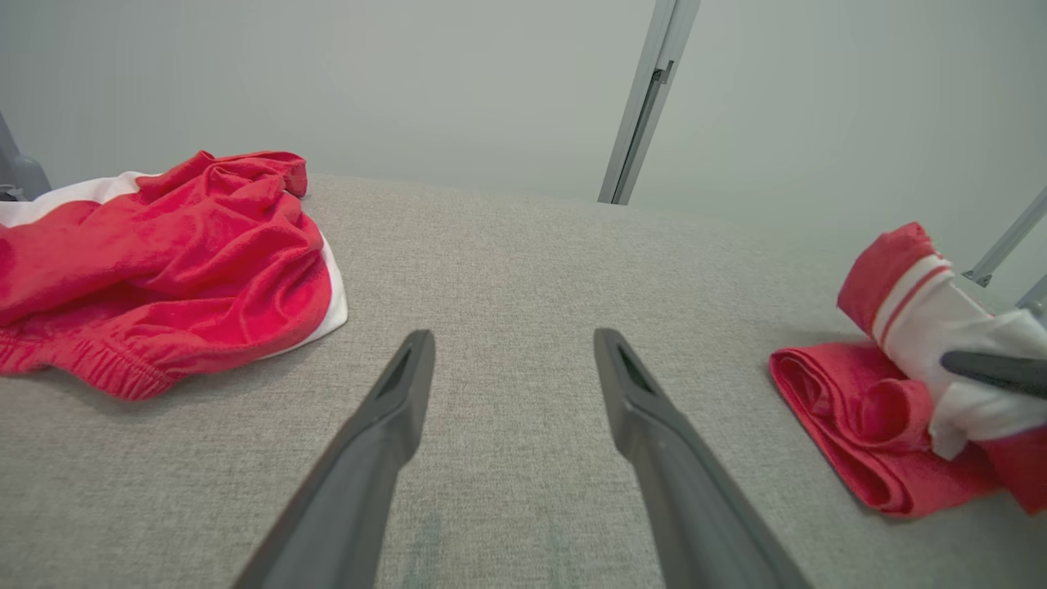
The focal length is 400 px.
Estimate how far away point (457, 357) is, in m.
0.21
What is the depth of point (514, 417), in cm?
19.2
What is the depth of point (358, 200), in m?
0.35
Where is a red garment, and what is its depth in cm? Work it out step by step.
Location: (863, 407)
Edge pixels: (832, 467), (924, 386)
Span in pixels = √((924 − 832)² + (467 − 386)²) = 123 px
Real span ≈ 5.9 cm
Depth = focal length × real span / span in pixels = 400 × 5.9 / 123 = 19.2 cm
